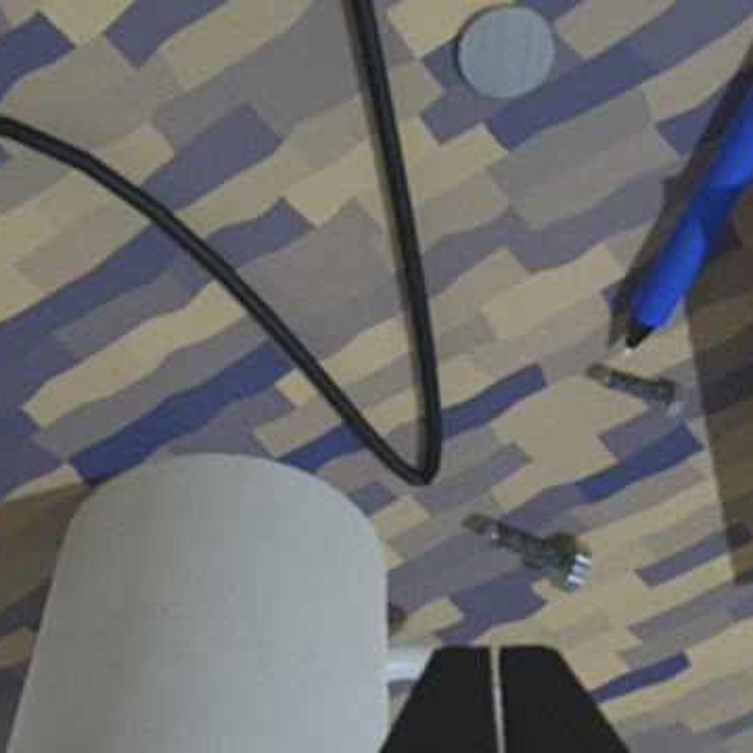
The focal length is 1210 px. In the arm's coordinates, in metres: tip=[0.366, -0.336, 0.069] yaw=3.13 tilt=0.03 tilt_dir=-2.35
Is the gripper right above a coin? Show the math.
Coin: at (507, 51)
Spot straight below the gripper: (434, 71)
Gap right in the picture ≈ 0.015 m
Gap up in the picture ≈ 0.005 m
Picture right, in the arm's axes = (cos(yaw), sin(yaw)) = (cos(3.13), sin(3.13)) = (-1.000, 0.012)
Picture up, in the arm's axes = (-sin(yaw), cos(yaw)) = (-0.012, -1.000)
Move = gap right · picture right + gap up · picture up = 0.015 · (-1.000, 0.012) + 0.005 · (-0.012, -1.000) = (-0.015, -0.005) m
Target = tip + move = (0.366, -0.336) + (-0.015, -0.005) = (0.351, -0.341) m
Length of the move = √((-0.015)² + (-0.005)²) = 0.016 m
Lined up (within 0.02 m)? 0.016 < 0.02, so yes
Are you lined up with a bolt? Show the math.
Bolt: at (647, 390)
Spot straight below the gripper: (434, 71)
Gap right in the picture ≈ 0.053 m
Gap up in the picture ≈ -0.081 m
Picture right, in the arm's axes = (cos(yaw), sin(yaw)) = (cos(3.13), sin(3.13)) = (-1.000, 0.012)
Picture up, in the arm's axes = (-sin(yaw), cos(yaw)) = (-0.012, -1.000)
Move = gap right · picture right + gap up · picture up = 0.053 · (-1.000, 0.012) + (-0.081) · (-0.012, -1.000) = (-0.052, 0.082) m
Target = tip + move = (0.366, -0.336) + (-0.052, 0.082) = (0.314, -0.254) m
Length of the move = √((-0.052)² + 0.082²) = 0.097 m
Lined up (within 0.02 m)? 0.097 ≥ 0.02, so no
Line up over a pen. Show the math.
Pen: at (735, 162)
Spot straight below the gripper: (434, 71)
Gap right in the picture ≈ 0.063 m
Gap up in the picture ≈ -0.017 m
Picture right, in the arm's axes = (cos(yaw), sin(yaw)) = (cos(3.13), sin(3.13)) = (-1.000, 0.012)
Picture up, in the arm's axes = (-sin(yaw), cos(yaw)) = (-0.012, -1.000)
Move = gap right · picture right + gap up · picture up = 0.063 · (-1.000, 0.012) + (-0.017) · (-0.012, -1.000) = (-0.063, 0.018) m
Target = tip + move = (0.366, -0.336) + (-0.063, 0.018) = (0.303, -0.318) m
Length of the move = √((-0.063)² + 0.018²) = 0.066 m
Lined up to begin with (within 0.02 m)? 0.066 ≥ 0.02, so no
